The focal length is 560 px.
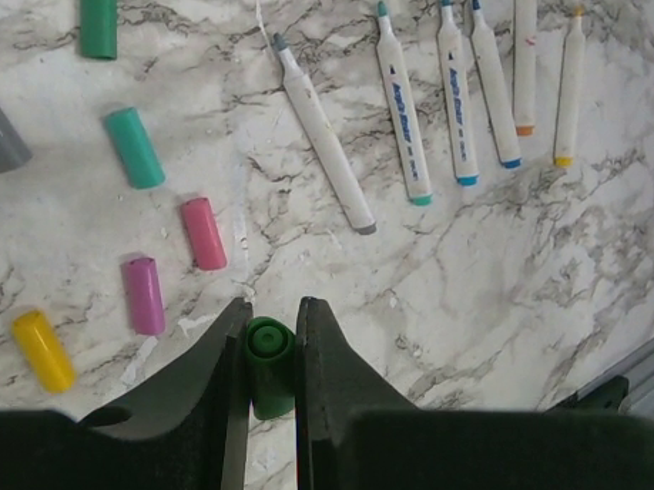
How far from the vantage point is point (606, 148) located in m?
0.474

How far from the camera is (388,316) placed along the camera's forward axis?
33.4cm

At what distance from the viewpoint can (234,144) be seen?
0.807ft

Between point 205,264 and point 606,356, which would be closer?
point 205,264

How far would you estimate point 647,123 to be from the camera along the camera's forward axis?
0.519 meters

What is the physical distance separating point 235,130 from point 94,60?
6.5 centimetres

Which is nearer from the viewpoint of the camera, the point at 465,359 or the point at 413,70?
the point at 413,70

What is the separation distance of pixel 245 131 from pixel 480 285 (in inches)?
8.50

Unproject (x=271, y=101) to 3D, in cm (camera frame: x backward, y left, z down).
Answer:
(-25.5, 2.6, -6.6)

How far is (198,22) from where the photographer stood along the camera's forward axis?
0.739 ft

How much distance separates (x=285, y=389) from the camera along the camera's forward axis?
5.20 inches

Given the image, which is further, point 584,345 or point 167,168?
point 584,345

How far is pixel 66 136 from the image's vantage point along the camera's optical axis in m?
0.200

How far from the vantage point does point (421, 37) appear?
1.017 ft

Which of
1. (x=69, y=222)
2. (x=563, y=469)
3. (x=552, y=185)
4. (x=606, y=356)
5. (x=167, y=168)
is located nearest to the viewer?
(x=563, y=469)

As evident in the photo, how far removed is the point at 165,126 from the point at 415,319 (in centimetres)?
19.8

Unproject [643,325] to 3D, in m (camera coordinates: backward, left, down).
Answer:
(-0.599, -0.333, 0.085)

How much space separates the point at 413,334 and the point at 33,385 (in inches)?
8.64

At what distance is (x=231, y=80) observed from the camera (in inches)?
9.44

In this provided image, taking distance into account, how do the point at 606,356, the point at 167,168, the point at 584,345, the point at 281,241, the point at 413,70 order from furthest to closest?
1. the point at 606,356
2. the point at 584,345
3. the point at 413,70
4. the point at 281,241
5. the point at 167,168

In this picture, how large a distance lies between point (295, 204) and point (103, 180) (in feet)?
0.310

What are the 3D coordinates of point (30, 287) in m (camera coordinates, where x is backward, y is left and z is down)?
(-0.201, 0.110, 0.016)

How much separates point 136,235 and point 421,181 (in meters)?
0.162
